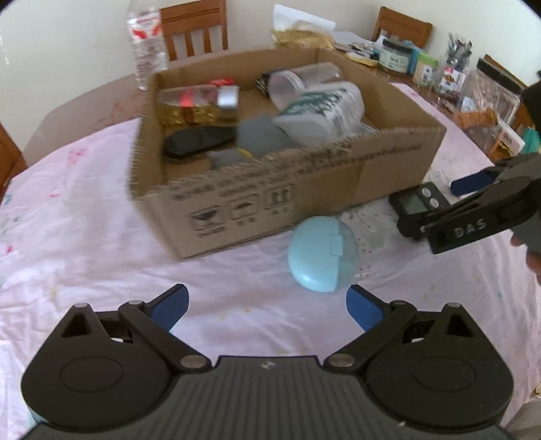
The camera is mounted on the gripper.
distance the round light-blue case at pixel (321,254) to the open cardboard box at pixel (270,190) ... 0.055 meters
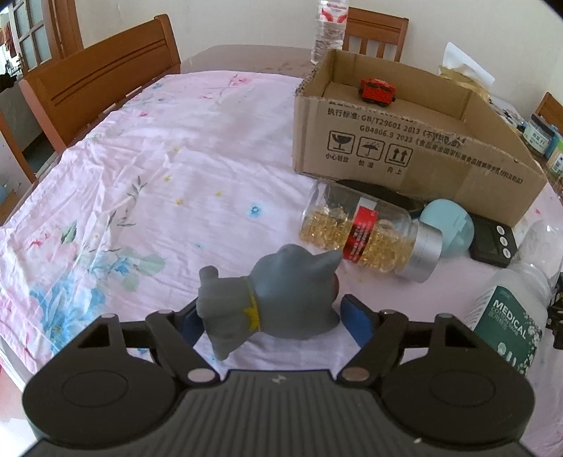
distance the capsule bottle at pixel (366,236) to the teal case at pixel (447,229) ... 0.084 meters
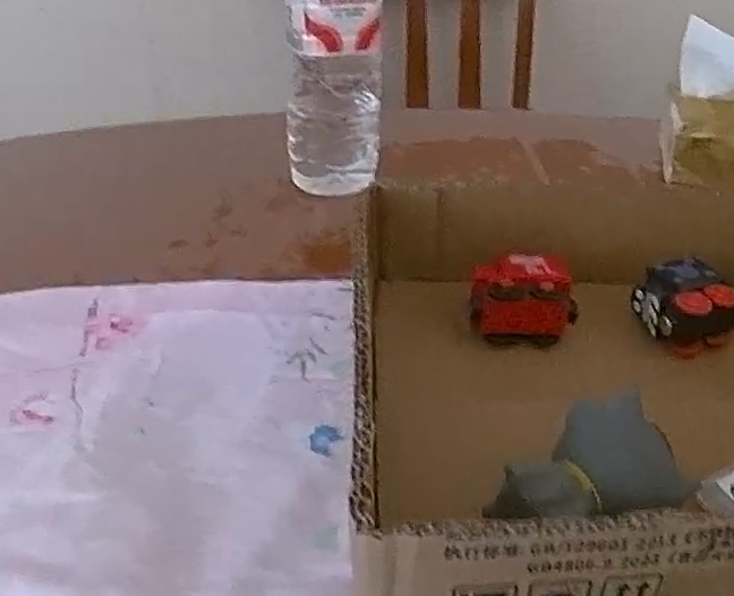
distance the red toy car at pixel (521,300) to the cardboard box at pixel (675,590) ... 0.180 meters
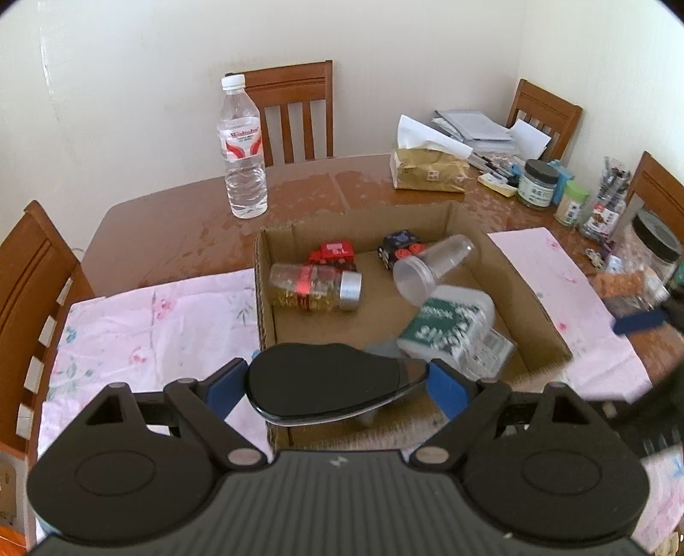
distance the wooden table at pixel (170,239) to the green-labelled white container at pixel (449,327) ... 0.422 meters
